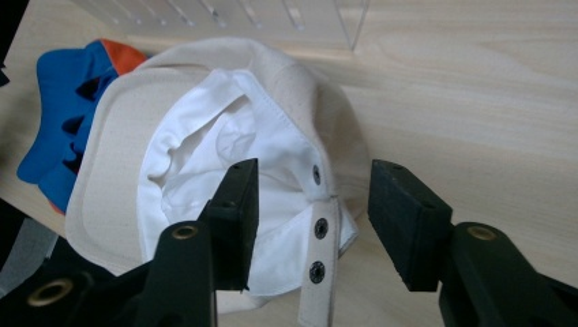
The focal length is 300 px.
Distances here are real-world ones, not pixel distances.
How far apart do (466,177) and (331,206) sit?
111 millimetres

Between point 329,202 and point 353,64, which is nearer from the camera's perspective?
point 329,202

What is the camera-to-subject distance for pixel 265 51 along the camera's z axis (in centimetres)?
16.6

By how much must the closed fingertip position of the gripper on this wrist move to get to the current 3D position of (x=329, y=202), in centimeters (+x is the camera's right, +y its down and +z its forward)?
(0.9, 1.1, 1.9)

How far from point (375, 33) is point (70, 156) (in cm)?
33.2

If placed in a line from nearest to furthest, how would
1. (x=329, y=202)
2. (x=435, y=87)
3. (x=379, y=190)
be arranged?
(x=379, y=190) → (x=329, y=202) → (x=435, y=87)

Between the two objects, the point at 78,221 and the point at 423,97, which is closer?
the point at 423,97

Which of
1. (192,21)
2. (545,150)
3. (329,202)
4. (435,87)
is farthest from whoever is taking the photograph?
(192,21)

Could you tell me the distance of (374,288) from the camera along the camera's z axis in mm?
195

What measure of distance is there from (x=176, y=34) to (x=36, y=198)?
271 mm

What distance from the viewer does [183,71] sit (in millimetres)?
237

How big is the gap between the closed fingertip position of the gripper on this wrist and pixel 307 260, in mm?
39

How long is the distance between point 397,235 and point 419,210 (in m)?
0.01

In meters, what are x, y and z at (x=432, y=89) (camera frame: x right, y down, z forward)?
(0.101, -0.052, 0.206)

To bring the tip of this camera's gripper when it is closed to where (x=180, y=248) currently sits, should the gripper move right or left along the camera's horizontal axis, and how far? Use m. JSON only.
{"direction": "left", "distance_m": 0.032}

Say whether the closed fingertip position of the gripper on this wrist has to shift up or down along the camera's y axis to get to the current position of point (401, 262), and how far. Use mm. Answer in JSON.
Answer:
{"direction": "down", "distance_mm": 20}

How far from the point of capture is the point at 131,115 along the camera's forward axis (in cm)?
26.2

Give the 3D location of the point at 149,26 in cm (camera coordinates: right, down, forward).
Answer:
(-14.9, -14.6, 31.5)

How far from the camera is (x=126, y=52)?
0.959ft

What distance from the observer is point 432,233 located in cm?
7.2

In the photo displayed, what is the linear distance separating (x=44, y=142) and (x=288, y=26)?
1.142 feet

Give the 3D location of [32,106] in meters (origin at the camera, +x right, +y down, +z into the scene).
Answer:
(-0.363, -0.080, 0.416)

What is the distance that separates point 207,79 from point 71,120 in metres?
0.21

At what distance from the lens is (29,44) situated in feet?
1.50

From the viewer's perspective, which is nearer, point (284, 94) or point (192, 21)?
point (284, 94)

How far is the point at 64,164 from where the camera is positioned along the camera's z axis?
0.29 metres

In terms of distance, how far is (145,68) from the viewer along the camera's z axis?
0.806ft
